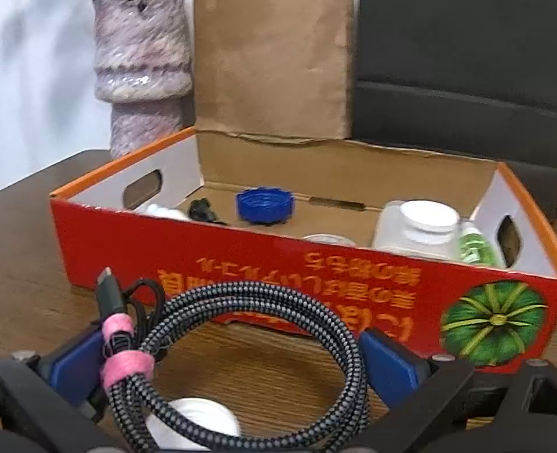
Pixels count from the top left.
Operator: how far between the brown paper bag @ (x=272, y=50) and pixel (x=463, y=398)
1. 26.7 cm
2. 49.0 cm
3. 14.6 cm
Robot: 2
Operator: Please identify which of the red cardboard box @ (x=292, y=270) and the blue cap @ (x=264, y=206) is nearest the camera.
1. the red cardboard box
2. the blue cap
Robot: 1
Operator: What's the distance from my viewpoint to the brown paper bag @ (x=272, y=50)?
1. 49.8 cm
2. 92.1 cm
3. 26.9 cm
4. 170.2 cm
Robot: 1
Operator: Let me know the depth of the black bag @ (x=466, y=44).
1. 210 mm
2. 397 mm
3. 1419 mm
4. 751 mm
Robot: 2
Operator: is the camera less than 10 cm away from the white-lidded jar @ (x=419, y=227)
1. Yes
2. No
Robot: 2
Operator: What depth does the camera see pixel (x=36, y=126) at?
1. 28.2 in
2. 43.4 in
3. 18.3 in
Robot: 1
